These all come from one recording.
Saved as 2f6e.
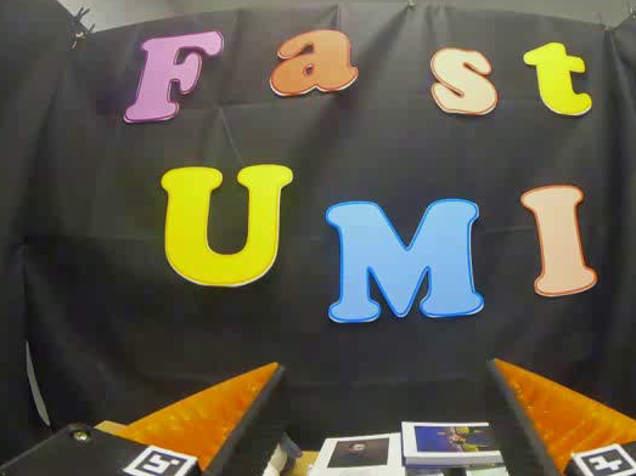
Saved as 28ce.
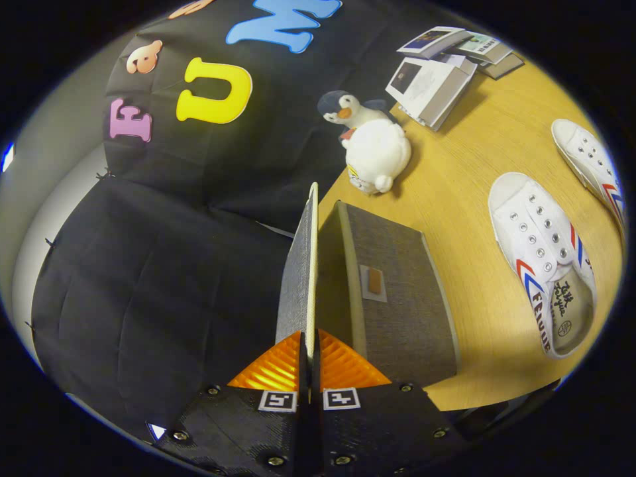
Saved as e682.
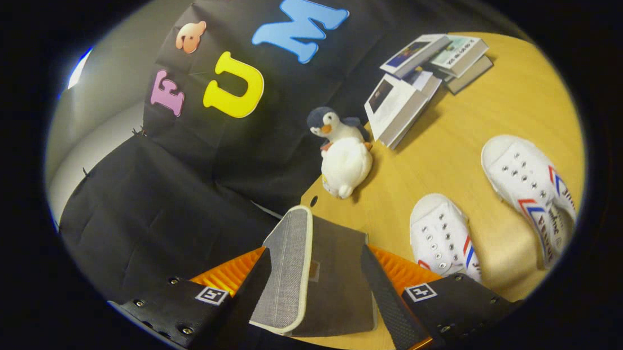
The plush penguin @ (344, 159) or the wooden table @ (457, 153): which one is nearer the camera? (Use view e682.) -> The wooden table
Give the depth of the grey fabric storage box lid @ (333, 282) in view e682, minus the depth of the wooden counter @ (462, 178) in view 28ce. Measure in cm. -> -5.4 centimetres
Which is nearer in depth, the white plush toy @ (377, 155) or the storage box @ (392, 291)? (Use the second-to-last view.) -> The storage box
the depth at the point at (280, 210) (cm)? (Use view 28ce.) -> 102.0 centimetres
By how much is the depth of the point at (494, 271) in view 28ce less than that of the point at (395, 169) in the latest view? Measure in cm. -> 19.6 centimetres
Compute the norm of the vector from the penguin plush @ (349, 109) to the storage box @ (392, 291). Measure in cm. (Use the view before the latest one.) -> 44.7 centimetres
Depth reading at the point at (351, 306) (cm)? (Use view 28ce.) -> 17.5 centimetres
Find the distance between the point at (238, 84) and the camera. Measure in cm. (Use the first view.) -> 100.9 centimetres
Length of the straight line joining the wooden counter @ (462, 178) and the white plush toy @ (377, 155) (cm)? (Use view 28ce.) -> 17.1 centimetres
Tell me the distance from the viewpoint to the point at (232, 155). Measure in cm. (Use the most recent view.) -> 94.3 centimetres
